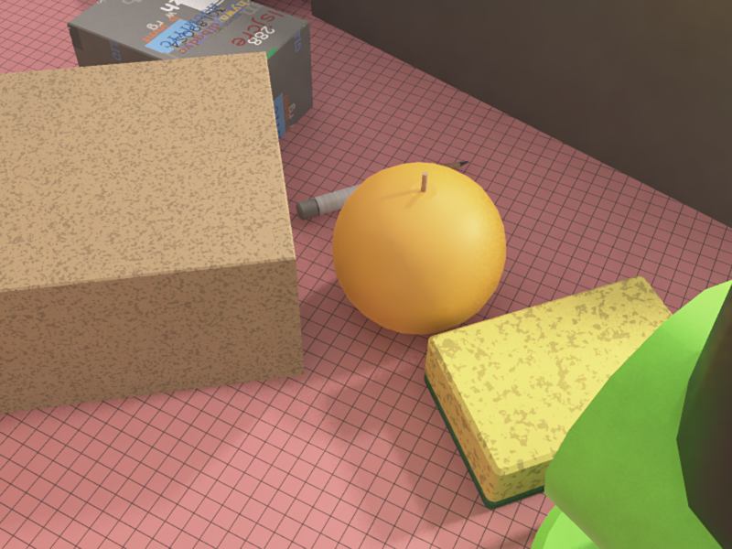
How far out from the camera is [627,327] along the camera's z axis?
0.38 meters

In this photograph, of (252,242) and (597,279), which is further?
(597,279)

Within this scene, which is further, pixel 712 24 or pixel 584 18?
pixel 584 18

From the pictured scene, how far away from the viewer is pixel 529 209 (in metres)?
0.48

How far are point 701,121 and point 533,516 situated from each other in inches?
8.85

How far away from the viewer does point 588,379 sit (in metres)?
0.36

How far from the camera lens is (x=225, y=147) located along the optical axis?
382 millimetres

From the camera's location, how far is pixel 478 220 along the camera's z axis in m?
0.38

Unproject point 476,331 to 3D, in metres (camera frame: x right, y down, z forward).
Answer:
(0.049, 0.025, 0.381)

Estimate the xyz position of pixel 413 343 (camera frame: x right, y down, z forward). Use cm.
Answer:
(2.3, 3.4, 41.6)

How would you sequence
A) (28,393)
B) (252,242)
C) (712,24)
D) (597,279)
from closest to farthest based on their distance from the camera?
(252,242), (28,393), (712,24), (597,279)

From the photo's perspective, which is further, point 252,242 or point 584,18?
point 584,18

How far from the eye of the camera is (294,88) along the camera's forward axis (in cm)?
50.3

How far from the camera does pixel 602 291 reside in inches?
15.62

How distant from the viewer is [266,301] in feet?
1.17

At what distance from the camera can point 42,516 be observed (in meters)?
0.36

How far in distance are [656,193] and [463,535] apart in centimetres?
24.0

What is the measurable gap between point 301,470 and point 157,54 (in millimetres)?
240

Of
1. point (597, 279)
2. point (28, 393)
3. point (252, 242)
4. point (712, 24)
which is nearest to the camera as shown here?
point (252, 242)

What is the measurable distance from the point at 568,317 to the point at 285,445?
0.458ft

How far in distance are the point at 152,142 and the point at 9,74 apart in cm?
9.1

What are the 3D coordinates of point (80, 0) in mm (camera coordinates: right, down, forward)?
(-203, -195, 608)

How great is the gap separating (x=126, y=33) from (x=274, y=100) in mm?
89
